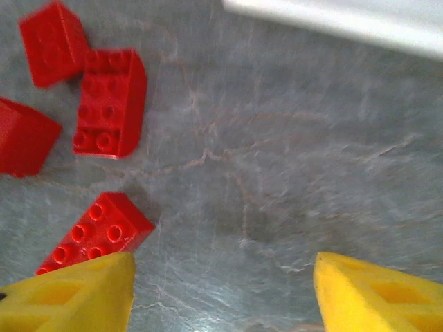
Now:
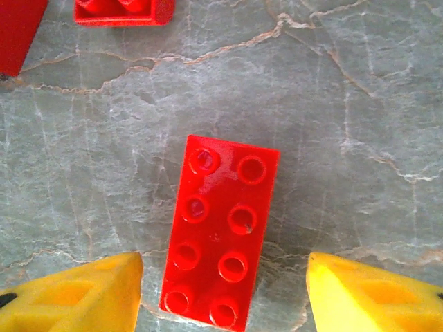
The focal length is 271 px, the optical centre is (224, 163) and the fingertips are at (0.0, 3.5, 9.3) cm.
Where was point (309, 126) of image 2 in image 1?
[220, 226]
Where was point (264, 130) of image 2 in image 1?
[191, 227]
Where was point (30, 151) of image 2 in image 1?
[39, 227]
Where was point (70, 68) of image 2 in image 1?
[71, 172]
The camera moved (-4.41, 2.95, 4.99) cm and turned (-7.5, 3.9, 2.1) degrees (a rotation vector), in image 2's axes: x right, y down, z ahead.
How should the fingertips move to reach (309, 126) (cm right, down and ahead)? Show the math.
Match in image 1: (220, 226)
Lens distortion: small
With the camera's turn undone = (220, 226) rotated by (7.5, -3.9, -2.1) degrees = (203, 190)
Parallax in x = 203 - 309 = -106 px
Pixels from centre = 203 - 224 = -21 px
Depth = (focal length * move right - pixels from centre * move ahead) / parallax = (271 * (-4.41) - (-21) * 4.99) / (-106) = (-1195.11 - (-104.79)) / (-106) = -1090.32 / (-106) = 10.3 cm
Right of the camera = (x - centre x) * depth / focal length = (309 - 224) * 10.3 / 271 = 3.2 cm
Down from the camera = (y - centre y) * depth / focal length = (126 - 163) * 10.3 / 271 = -1.4 cm
Offset = (right, down, depth) - fingertips = (3.2, -1.4, 10.3) - (0.0, 3.5, 9.3) = (3.2, -4.9, 1.0) cm
Is that point where the fingertips would close? no
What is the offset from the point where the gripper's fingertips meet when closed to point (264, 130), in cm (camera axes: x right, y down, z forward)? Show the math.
Match in image 1: (191, 227)
Lens distortion: small
With the camera's turn undone = (191, 227) rotated by (7.5, -3.9, -2.1) degrees = (175, 192)
Parallax in x = 175 - 264 = -89 px
Pixels from centre = 175 - 224 = -49 px
Depth = (focal length * move right - pixels from centre * move ahead) / parallax = (271 * (-4.41) - (-49) * 4.99) / (-89) = (-1195.11 - (-244.51)) / (-89) = -950.6 / (-89) = 10.7 cm
Right of the camera = (x - centre x) * depth / focal length = (264 - 224) * 10.7 / 271 = 1.6 cm
Down from the camera = (y - centre y) * depth / focal length = (130 - 163) * 10.7 / 271 = -1.3 cm
Offset = (right, down, depth) - fingertips = (1.6, -1.3, 10.7) - (0.0, 3.5, 9.3) = (1.6, -4.8, 1.4) cm
Is that point where the fingertips would close? no
